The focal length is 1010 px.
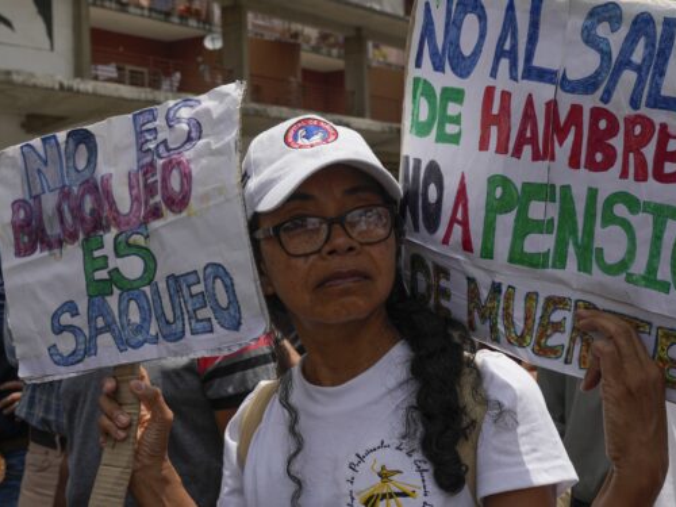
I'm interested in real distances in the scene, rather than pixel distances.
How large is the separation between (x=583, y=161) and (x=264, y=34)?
25.0 metres

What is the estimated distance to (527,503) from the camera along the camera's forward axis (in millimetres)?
1611

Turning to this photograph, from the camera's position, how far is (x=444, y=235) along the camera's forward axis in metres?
1.94

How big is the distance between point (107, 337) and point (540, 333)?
3.15ft

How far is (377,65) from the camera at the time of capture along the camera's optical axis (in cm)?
2896

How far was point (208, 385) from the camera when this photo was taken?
2.70 metres

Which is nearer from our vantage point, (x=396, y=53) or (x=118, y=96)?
(x=118, y=96)

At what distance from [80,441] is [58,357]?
60cm

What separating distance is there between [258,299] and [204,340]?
0.18m

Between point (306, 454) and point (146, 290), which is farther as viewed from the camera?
point (146, 290)

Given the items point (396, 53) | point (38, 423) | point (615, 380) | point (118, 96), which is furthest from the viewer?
point (396, 53)

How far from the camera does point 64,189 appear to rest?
2.33 metres

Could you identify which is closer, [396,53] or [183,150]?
[183,150]

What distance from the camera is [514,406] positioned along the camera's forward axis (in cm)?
165

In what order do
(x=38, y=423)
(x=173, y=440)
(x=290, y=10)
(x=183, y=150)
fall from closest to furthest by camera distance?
(x=183, y=150) < (x=173, y=440) < (x=38, y=423) < (x=290, y=10)

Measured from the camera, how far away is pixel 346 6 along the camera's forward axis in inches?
870

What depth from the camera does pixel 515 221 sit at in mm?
1842

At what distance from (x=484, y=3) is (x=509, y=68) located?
0.47 ft

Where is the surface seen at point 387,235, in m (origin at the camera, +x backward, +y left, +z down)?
(-1.82, -0.09, -0.03)

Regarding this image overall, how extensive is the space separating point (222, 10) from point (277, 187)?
65.8ft

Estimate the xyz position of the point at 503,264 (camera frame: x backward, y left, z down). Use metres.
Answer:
(-1.86, -0.31, 0.02)

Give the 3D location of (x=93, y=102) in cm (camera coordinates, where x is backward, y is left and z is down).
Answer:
(-1625, 388, -241)

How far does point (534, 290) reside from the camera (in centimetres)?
183
